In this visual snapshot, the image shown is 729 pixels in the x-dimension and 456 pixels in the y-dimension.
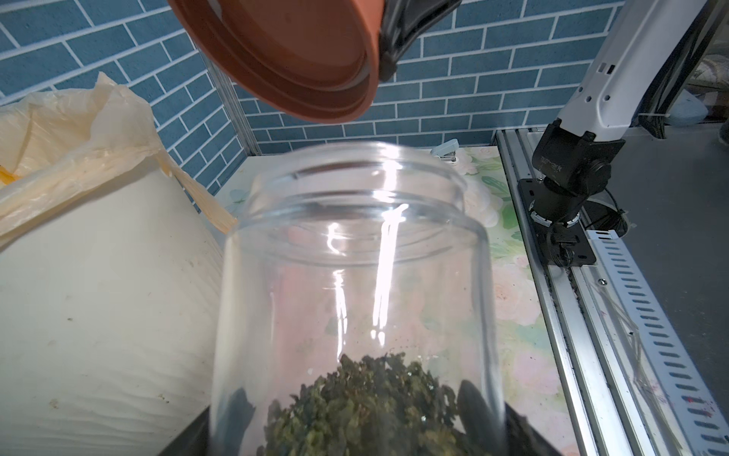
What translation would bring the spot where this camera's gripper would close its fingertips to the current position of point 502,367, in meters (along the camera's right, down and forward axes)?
(0.179, 0.090, 0.216)

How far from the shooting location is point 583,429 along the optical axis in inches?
10.39

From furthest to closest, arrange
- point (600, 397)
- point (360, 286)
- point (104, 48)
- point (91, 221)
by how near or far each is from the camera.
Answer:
point (104, 48), point (600, 397), point (91, 221), point (360, 286)

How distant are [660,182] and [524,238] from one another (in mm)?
279

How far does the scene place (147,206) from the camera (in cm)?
17.7

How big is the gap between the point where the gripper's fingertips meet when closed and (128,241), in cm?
17.1

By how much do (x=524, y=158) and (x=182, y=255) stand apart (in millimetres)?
636

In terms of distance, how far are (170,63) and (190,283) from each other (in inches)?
24.32

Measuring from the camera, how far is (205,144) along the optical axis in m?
0.672

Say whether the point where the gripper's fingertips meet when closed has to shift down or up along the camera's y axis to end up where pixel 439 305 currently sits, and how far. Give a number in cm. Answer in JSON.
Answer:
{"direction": "up", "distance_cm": 3.6}

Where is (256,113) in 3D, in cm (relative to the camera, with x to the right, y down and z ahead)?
(-29.6, -36.4, 75.8)

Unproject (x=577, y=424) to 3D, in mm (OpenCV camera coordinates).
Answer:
(233, 176, 266)

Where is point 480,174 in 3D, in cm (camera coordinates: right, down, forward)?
(26.5, -13.9, 54.4)

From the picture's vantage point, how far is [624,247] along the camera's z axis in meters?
0.387

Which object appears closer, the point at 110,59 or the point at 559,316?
the point at 559,316

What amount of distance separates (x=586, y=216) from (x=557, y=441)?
34.8 cm

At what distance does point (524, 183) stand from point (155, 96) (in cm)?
77.5

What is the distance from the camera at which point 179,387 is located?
197 mm

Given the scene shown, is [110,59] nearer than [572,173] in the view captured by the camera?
No

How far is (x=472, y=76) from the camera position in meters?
0.581

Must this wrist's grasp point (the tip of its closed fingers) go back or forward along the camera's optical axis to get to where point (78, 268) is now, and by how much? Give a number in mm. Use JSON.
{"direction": "forward", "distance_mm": 47}

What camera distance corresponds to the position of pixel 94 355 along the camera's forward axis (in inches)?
5.88

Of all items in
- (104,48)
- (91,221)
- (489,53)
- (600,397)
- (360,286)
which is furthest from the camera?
(489,53)

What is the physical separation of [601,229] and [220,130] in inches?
34.74

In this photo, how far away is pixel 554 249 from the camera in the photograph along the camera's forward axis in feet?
1.265

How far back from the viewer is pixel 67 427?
0.143m

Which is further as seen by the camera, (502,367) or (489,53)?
(489,53)
